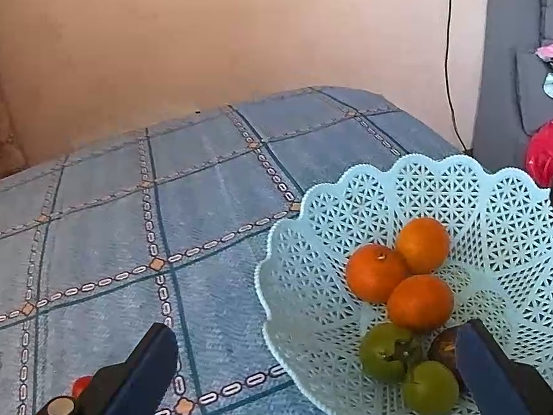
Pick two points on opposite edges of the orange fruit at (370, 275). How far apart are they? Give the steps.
True size ≈ 3.6 cm
Edges: (355, 294), (392, 250)
Size in the image = √((392 − 355)² + (294 − 250)²) = 57 px
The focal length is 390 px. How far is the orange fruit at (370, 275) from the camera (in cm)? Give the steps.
Distance = focal length × true size ÷ size in the image = 390 × 3.6 ÷ 57 = 24.6 cm
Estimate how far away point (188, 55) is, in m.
1.012
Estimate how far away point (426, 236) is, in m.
0.251
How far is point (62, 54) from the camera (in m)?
0.851
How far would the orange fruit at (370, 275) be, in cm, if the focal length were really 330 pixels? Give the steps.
Distance = focal length × true size ÷ size in the image = 330 × 3.6 ÷ 57 = 20.8 cm
